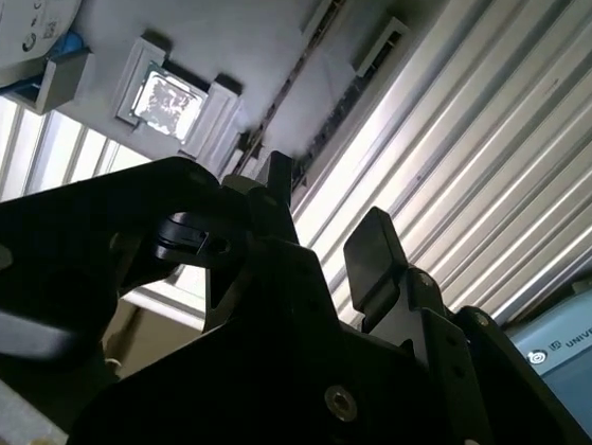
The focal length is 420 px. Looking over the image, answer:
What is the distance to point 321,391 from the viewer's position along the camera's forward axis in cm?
6.3

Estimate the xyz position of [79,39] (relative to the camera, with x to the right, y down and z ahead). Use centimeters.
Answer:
(-12.6, -10.7, 24.3)

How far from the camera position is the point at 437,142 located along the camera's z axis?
0.923 ft

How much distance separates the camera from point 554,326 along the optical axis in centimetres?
32.7

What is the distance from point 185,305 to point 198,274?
0.120 feet

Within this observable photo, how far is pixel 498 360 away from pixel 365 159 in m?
0.206

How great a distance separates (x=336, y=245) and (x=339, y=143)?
8.7 centimetres

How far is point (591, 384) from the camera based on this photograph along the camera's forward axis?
0.362 meters

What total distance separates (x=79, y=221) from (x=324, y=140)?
209 mm

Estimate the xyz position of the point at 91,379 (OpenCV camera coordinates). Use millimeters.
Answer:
(-32, 24, 66)

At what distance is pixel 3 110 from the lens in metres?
0.277

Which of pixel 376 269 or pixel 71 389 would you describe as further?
pixel 376 269

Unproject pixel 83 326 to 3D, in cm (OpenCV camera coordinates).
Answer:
(-3.2, 1.6, 6.4)

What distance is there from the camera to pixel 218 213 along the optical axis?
0.099m

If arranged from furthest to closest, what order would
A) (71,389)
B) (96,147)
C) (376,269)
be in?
(96,147)
(376,269)
(71,389)

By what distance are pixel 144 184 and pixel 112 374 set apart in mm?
43

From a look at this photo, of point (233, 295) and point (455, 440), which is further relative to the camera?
point (233, 295)

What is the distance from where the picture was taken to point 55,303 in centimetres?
6.4

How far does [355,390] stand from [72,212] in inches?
2.39

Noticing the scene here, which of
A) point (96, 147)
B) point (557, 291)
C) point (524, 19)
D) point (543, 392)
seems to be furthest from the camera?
point (557, 291)

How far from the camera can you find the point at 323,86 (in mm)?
256

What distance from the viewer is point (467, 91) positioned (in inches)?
10.34

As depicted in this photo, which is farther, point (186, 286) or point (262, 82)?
point (186, 286)
